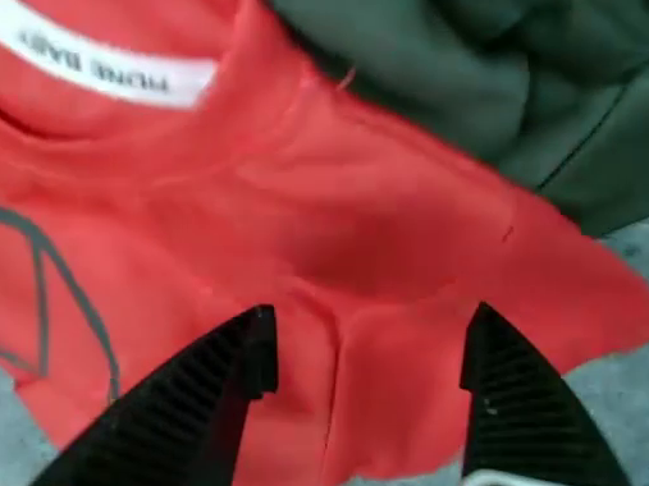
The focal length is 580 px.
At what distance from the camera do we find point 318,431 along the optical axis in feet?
0.635

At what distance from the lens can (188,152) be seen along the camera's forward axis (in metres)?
0.151

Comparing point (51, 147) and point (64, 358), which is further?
point (64, 358)

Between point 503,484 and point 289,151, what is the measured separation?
0.314 ft

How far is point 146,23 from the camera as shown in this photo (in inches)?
5.39

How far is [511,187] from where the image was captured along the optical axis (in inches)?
6.15

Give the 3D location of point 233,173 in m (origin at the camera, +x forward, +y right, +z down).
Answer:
(0.154, -0.024, -0.019)

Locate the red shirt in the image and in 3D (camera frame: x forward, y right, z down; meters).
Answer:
(291,223), at (0.158, -0.009, -0.005)

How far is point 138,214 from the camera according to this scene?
16.1 centimetres

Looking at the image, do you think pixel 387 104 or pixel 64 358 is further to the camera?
pixel 64 358

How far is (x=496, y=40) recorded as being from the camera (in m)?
0.144

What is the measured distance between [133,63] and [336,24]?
50 millimetres

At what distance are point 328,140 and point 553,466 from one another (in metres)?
0.091

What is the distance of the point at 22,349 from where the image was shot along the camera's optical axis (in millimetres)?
184

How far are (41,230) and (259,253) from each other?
0.064 m

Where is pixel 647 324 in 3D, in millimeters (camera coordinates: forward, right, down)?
(169, 90, 23)

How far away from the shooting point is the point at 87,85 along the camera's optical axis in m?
0.144
